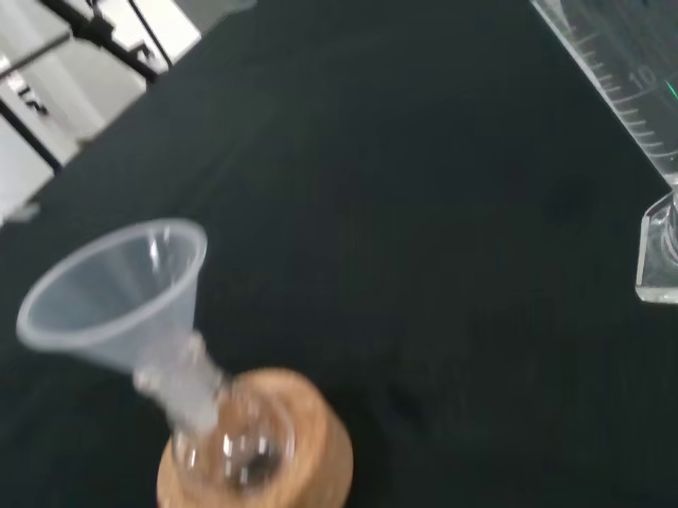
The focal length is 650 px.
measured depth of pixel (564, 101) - 40.9 centimeters
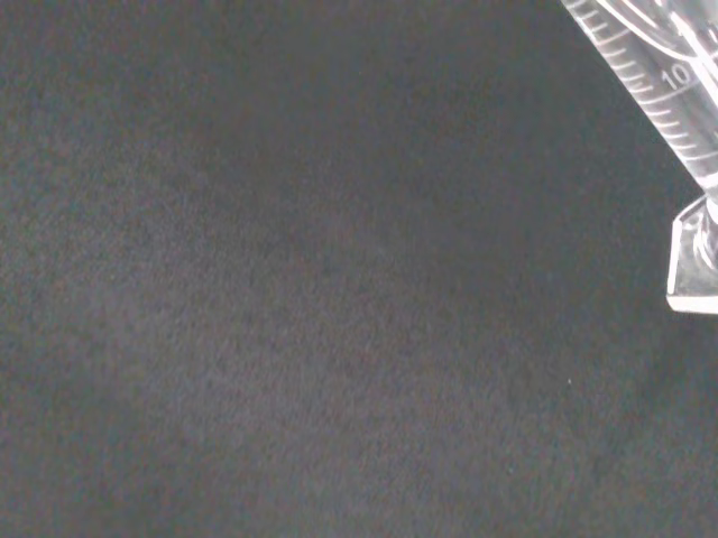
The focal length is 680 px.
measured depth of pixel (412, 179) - 26.1 centimeters
